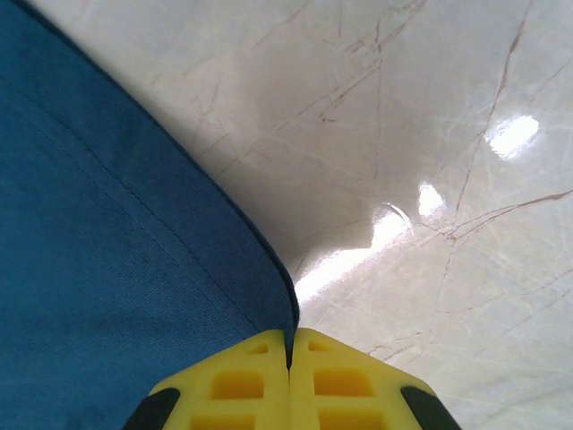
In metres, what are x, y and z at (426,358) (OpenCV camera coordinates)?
(0.052, 0.051, 0.125)

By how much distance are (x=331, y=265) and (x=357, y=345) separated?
0.036m

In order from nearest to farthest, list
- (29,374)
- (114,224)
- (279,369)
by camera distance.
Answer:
(279,369) < (114,224) < (29,374)

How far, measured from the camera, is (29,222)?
0.121 metres

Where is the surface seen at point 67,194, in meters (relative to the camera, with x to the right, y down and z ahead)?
(-0.070, -0.007, 0.114)

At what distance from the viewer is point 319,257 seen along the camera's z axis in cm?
11.3

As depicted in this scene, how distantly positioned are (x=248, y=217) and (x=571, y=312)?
0.344 ft

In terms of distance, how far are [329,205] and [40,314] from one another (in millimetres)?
125

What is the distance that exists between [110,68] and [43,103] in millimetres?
25

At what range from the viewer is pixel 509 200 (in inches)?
3.76

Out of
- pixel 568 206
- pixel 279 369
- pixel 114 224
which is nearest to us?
pixel 279 369

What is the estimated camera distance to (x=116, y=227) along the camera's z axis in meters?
0.116

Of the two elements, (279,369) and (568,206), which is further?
(568,206)

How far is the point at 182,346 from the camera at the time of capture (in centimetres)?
13.2

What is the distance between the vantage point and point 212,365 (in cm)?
7.1

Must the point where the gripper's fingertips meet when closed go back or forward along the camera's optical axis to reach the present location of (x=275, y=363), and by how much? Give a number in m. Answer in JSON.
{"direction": "back", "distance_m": 0.021}

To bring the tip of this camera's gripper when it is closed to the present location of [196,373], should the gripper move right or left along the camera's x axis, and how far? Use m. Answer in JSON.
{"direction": "left", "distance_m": 0.018}

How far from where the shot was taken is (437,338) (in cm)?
12.0

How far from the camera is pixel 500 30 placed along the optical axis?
0.079 m

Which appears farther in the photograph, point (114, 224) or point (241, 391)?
point (114, 224)

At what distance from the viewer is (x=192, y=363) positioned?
135mm

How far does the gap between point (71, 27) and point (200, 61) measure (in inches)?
1.41

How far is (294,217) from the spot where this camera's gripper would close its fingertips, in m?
0.038

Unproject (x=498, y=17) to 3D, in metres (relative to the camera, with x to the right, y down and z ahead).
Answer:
(0.048, -0.044, 0.078)

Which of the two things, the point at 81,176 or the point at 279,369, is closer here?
the point at 279,369

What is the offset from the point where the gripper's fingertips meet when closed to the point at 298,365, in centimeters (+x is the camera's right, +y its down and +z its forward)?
(0.2, -0.5, -2.2)

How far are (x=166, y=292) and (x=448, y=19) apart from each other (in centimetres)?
11.5
